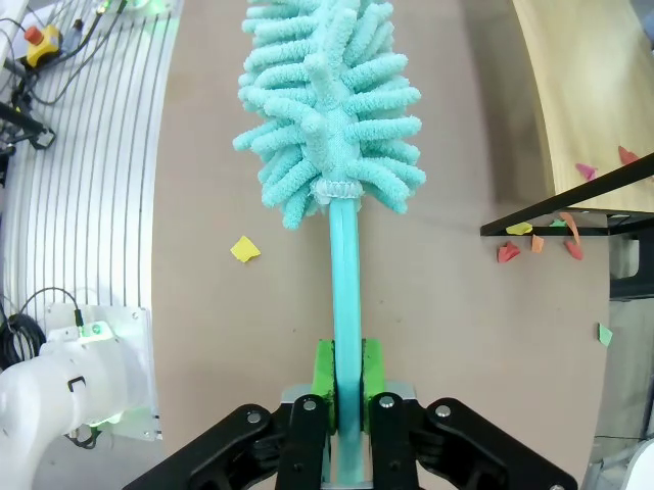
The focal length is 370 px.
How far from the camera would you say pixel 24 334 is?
0.55 meters

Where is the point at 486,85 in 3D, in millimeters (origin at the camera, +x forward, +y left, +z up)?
(418, -210, 220)

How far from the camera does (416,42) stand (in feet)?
1.39

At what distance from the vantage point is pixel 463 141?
16.29 inches

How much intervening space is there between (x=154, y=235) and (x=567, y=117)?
459mm

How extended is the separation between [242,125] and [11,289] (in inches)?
24.75

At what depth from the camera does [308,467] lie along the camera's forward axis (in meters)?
0.08

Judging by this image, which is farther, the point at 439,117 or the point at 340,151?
the point at 439,117

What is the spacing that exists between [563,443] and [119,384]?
0.66 meters

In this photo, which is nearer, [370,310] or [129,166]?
[370,310]

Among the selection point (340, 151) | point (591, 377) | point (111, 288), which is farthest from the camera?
point (111, 288)

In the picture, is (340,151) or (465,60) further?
(465,60)

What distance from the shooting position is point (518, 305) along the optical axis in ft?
1.31

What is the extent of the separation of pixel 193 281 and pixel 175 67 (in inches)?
11.59

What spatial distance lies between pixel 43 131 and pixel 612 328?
187.3cm

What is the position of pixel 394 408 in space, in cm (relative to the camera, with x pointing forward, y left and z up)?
(10.2, -2.0, -4.6)

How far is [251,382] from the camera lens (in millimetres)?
408

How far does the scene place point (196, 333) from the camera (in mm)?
415

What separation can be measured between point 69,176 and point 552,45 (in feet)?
2.54

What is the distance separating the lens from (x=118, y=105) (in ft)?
1.93

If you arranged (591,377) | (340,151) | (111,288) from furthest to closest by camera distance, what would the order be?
(111,288) → (591,377) → (340,151)

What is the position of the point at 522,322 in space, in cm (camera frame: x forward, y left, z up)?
(39.7, -23.6, -8.3)

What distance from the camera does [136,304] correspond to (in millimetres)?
561
